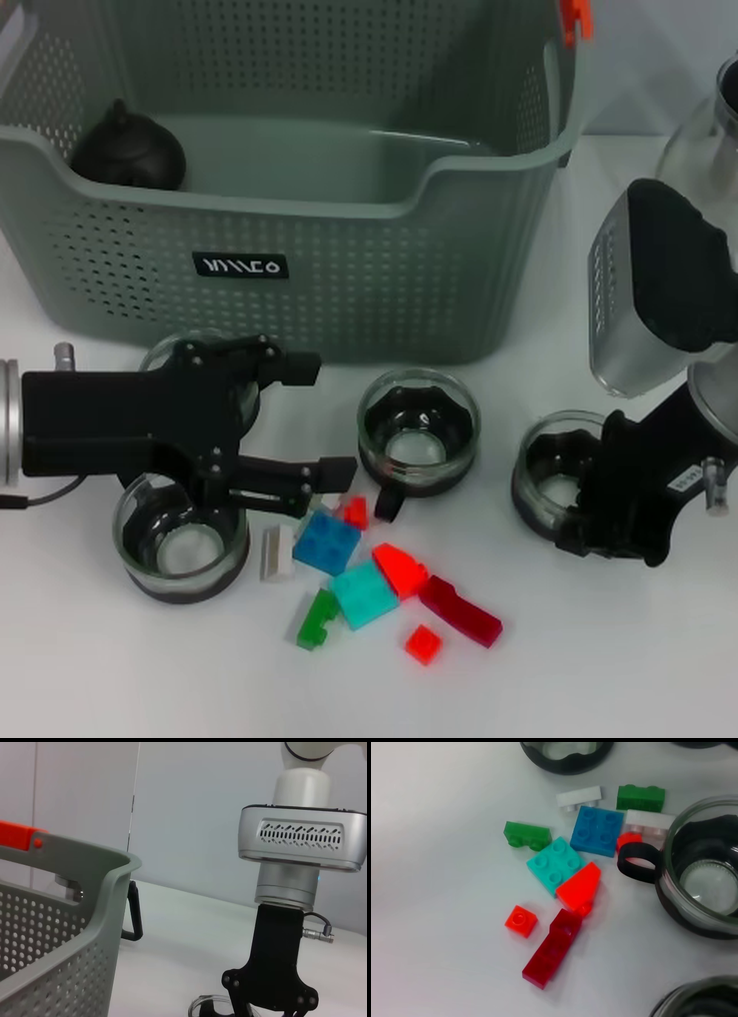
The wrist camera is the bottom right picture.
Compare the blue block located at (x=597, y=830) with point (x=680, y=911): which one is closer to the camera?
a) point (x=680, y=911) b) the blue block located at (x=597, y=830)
a)
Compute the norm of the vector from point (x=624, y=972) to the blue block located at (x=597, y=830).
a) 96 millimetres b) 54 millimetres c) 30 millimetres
a)
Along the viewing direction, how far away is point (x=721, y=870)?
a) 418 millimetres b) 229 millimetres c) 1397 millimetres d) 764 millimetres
b)
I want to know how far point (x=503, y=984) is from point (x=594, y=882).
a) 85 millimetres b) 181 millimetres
a)
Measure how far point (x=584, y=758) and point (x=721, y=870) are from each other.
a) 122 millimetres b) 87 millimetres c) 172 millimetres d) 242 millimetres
a)
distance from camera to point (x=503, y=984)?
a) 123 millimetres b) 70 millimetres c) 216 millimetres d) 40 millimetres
c)
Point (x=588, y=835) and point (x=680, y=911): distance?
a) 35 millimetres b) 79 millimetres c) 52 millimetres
b)
